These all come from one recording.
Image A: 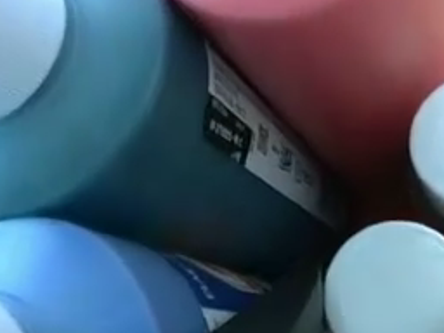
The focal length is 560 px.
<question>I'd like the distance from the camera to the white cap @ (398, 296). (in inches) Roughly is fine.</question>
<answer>4</answer>
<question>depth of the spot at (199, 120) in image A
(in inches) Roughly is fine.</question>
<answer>4</answer>
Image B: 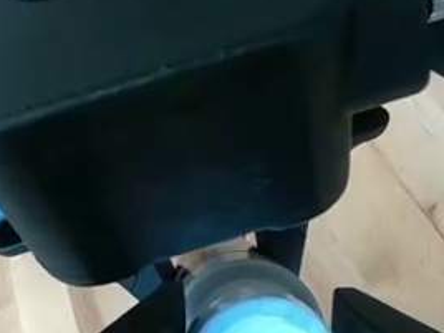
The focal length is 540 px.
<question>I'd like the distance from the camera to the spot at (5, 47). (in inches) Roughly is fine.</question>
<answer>2</answer>
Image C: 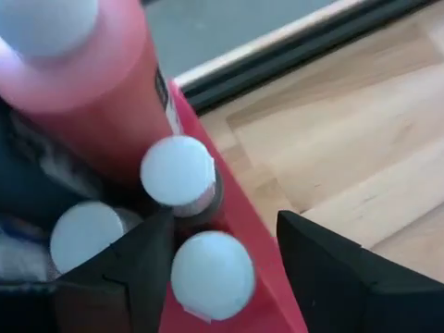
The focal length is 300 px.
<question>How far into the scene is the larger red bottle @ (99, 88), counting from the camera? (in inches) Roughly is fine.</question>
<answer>3</answer>
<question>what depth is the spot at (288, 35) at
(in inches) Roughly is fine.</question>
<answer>9</answer>
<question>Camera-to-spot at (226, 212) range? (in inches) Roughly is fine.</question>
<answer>6</answer>
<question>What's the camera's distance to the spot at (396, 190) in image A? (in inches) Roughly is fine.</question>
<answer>6</answer>
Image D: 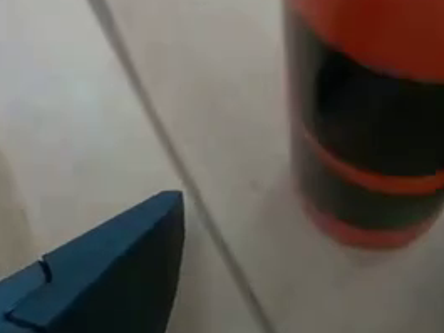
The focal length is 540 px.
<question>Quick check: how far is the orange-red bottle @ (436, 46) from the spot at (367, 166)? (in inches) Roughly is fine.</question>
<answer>1</answer>
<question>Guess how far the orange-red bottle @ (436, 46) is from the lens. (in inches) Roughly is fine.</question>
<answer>2</answer>
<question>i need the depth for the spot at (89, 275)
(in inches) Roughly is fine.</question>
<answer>3</answer>
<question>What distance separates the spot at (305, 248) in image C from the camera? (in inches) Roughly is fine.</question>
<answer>3</answer>
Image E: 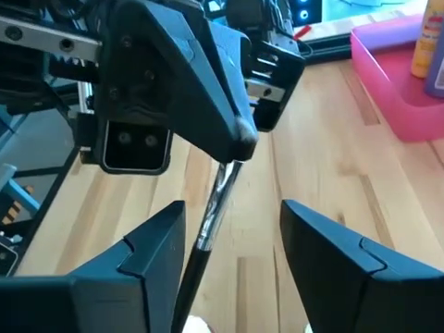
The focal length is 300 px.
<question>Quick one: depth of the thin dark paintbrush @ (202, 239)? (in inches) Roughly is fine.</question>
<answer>5</answer>
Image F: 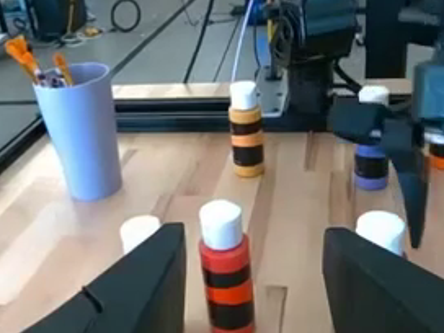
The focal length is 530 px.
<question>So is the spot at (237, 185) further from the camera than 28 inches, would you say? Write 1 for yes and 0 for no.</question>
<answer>0</answer>
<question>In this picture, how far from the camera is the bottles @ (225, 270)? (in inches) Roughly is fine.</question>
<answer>14</answer>
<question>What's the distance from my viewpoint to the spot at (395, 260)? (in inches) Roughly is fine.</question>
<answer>4</answer>
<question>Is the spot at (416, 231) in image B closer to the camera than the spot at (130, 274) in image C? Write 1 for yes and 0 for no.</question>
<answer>0</answer>
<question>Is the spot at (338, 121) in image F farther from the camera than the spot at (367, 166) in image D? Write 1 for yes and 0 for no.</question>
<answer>1</answer>
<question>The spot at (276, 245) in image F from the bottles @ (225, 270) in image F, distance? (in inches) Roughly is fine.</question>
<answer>5</answer>
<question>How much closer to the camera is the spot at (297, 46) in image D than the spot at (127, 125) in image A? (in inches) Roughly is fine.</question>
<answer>1</answer>
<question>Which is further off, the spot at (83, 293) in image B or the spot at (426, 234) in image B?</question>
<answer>spot at (83, 293) in image B</answer>
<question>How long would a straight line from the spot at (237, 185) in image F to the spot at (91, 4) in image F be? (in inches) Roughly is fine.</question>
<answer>199</answer>
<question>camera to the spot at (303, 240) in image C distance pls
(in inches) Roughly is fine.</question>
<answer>3</answer>
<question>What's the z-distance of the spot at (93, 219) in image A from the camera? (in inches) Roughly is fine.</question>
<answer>4</answer>
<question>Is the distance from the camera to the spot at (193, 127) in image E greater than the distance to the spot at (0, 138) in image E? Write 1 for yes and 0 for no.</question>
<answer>0</answer>
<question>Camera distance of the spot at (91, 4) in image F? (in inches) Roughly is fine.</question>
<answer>203</answer>
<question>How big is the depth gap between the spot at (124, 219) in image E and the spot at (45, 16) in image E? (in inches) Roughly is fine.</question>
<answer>12</answer>
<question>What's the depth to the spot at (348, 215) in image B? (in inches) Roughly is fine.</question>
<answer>12</answer>
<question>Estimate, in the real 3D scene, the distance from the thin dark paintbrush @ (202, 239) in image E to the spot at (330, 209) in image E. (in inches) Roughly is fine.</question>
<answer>12</answer>
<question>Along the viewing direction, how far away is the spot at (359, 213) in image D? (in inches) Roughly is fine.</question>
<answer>3</answer>
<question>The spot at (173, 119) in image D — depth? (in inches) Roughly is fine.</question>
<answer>5</answer>
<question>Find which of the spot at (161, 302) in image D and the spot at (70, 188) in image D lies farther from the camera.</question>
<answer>spot at (70, 188) in image D</answer>
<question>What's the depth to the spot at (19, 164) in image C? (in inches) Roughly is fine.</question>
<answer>4</answer>
